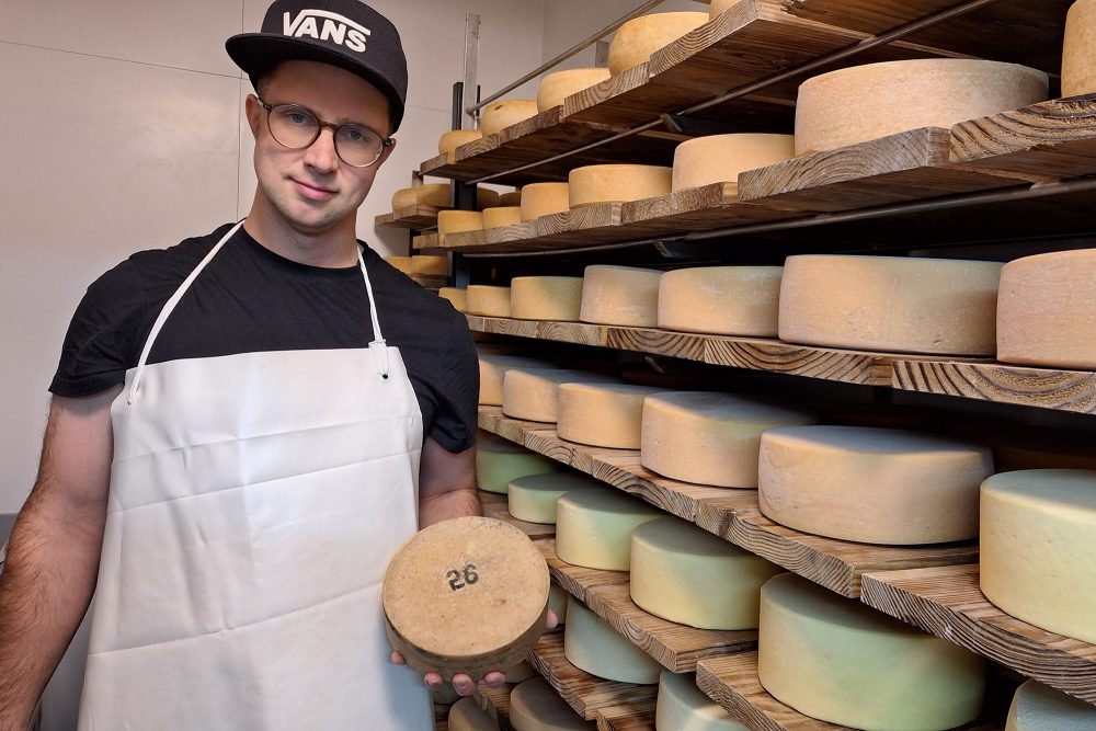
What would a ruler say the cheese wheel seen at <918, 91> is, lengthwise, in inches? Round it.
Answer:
Roughly 9 in at its longest.
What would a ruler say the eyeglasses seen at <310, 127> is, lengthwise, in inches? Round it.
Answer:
Roughly 6 in at its longest.
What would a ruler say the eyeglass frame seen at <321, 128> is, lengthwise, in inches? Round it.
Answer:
Roughly 6 in at its longest.
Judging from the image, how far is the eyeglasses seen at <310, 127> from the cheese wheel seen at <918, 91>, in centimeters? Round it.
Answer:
61 cm or so.
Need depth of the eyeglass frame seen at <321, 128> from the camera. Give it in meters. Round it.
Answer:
1.26 m or so.
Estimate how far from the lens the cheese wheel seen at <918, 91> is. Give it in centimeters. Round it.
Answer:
The cheese wheel seen at <918, 91> sits about 108 cm away.
